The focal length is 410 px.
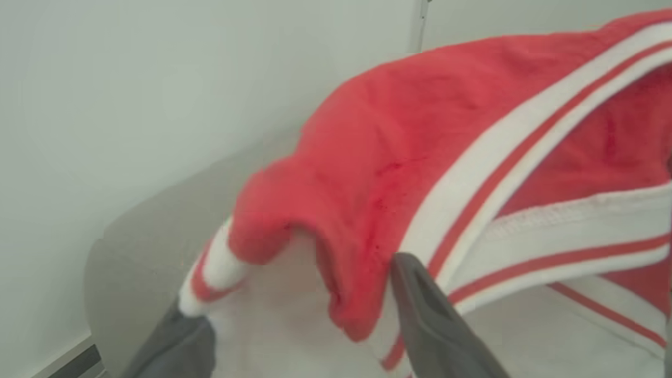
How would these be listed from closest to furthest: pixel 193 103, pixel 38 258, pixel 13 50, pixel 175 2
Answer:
1. pixel 13 50
2. pixel 38 258
3. pixel 175 2
4. pixel 193 103

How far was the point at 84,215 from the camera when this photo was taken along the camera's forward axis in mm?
642

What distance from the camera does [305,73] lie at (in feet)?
3.645

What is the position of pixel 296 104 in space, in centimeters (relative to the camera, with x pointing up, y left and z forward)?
(22.5, 10.4, 111.9)

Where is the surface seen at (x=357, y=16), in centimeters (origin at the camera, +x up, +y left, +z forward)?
(51.5, -6.4, 127.9)

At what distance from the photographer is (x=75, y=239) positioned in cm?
63.8

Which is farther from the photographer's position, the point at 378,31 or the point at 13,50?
the point at 378,31

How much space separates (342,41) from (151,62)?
0.681 meters

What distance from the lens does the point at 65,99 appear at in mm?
570

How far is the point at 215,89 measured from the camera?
0.830 meters

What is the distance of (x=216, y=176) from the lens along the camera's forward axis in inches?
23.85

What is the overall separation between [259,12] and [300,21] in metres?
0.164

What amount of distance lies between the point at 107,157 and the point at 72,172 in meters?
0.064

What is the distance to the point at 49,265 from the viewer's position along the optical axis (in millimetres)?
603

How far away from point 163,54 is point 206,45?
0.335 ft

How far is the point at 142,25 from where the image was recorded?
0.647 meters

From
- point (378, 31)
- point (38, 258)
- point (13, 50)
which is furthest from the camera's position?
point (378, 31)

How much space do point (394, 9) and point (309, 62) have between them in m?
0.570

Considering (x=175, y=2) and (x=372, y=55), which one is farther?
(x=372, y=55)

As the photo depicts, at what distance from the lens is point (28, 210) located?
0.555 m

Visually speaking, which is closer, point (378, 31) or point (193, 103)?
point (193, 103)

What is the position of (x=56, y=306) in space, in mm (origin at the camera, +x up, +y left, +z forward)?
(-194, 468, 630)

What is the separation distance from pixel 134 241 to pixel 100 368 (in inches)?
15.75
